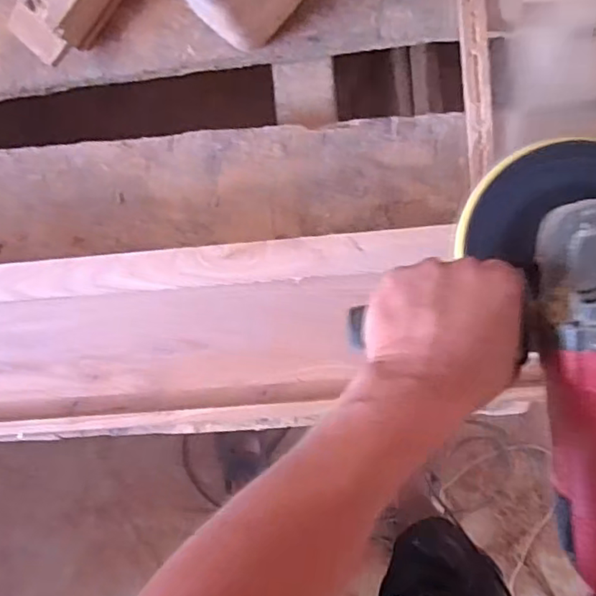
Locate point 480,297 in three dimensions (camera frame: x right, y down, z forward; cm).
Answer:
(10.9, 0.0, 33.6)

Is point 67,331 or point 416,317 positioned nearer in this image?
point 416,317

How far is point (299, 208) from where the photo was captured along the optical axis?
58.5 centimetres

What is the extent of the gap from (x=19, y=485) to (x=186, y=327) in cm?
129.3

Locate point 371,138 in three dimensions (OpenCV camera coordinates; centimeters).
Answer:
(7.4, -15.6, 56.6)

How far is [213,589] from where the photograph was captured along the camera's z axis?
0.824 ft

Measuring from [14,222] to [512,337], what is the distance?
52.8 centimetres

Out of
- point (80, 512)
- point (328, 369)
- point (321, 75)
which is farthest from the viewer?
point (80, 512)

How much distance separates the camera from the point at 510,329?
34.3 cm

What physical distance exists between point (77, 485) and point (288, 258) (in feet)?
4.114

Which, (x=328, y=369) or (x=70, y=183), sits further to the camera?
(x=70, y=183)

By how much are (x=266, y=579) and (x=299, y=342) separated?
252 millimetres

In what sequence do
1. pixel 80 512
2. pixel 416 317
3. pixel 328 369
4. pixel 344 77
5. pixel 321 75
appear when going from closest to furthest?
1. pixel 416 317
2. pixel 328 369
3. pixel 321 75
4. pixel 344 77
5. pixel 80 512

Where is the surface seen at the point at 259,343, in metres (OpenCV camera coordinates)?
(-0.032, 0.040, 0.499)

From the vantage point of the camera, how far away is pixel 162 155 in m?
0.602

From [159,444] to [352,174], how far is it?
1.001 metres

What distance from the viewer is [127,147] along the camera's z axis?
60.4 centimetres

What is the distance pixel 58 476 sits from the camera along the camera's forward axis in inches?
58.46

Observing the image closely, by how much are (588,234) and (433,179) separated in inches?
8.93

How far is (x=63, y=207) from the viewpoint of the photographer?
0.620m

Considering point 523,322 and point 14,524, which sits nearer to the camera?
point 523,322

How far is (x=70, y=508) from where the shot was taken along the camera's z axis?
151.8 cm

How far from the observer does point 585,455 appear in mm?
347
